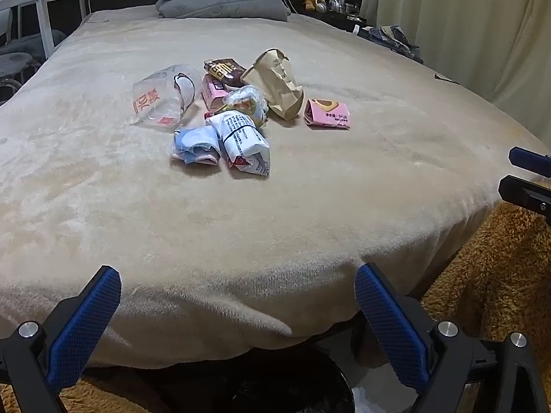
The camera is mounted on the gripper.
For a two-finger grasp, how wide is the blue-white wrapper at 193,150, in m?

0.047 m.

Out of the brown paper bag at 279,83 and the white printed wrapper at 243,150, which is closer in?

The white printed wrapper.

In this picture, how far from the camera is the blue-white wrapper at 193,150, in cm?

27.5 cm.

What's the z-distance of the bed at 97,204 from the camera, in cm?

23.1 cm.

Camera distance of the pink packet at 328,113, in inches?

14.9 in.

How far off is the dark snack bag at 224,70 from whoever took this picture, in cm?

38.1 cm.

